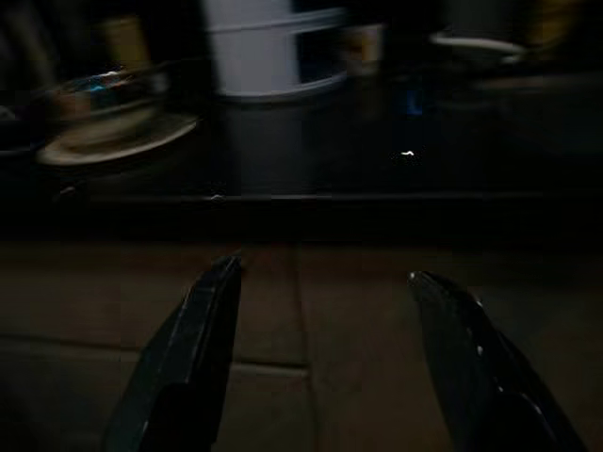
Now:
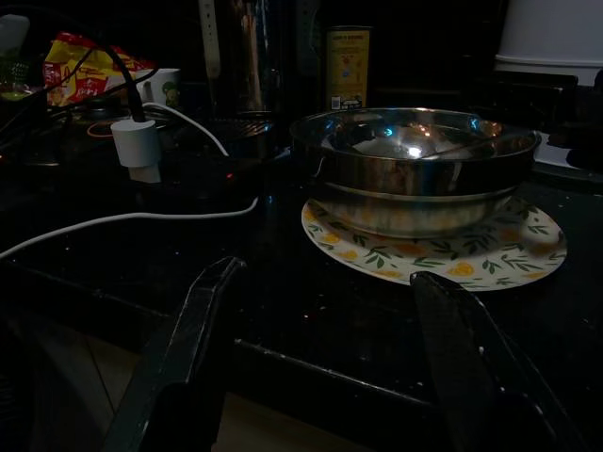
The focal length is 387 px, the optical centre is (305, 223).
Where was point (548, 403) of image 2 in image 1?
on the gripper
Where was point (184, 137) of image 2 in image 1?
out of view
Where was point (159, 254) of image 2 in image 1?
out of view
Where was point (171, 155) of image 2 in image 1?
out of view
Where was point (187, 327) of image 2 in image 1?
on the gripper
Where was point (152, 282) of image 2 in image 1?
out of view
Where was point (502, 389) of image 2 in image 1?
on the gripper
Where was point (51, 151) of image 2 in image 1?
out of view
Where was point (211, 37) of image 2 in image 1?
out of view
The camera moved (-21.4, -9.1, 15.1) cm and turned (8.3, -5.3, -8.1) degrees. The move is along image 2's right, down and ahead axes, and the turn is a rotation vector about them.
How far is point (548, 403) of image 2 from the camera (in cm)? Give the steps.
In image 1: it moves with the camera, so can't triangulate
Depth by eye ~ 6.4 cm
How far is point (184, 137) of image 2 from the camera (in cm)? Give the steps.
In image 1: out of view, so can't triangulate
Depth by eye ~ 43.4 cm
